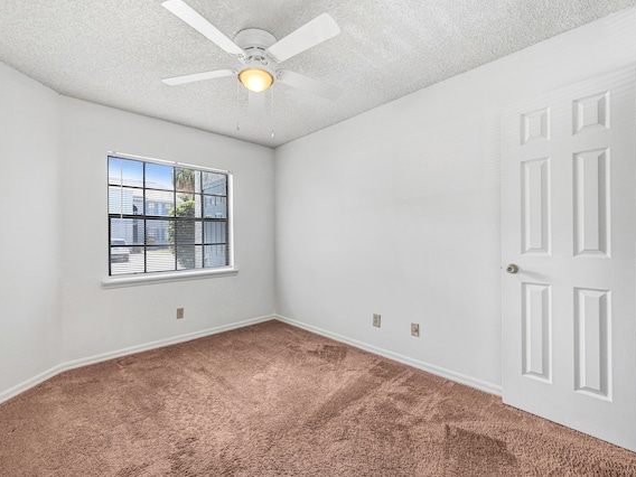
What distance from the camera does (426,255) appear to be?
268 cm

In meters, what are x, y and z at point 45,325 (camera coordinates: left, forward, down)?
(2.35, 2.43, 0.75)

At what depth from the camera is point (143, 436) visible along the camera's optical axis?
1743mm

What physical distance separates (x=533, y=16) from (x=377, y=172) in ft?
5.02

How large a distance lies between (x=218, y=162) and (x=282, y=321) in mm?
2291

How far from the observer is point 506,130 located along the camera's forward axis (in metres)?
2.17

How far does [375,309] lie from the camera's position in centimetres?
305

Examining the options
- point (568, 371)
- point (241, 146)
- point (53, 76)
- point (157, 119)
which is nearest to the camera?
point (568, 371)

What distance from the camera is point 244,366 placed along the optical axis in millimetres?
2723

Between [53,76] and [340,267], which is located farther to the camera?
[340,267]

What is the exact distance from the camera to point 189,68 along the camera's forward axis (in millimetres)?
2227

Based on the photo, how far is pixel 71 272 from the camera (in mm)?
2642

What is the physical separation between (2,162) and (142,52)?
1348 mm

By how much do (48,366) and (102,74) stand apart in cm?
250

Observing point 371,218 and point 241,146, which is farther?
point 241,146

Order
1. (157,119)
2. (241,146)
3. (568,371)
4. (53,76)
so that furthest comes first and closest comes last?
(241,146) → (157,119) → (53,76) → (568,371)

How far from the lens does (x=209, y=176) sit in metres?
3.78

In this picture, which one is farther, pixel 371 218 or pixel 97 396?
pixel 371 218

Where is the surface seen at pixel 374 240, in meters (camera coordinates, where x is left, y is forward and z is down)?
(-0.57, 3.08, 0.02)

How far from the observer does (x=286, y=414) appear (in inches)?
78.2

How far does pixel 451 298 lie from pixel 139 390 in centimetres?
262

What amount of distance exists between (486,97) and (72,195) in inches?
144

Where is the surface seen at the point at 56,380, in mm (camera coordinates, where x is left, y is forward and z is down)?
(2218, 2390, 1199)
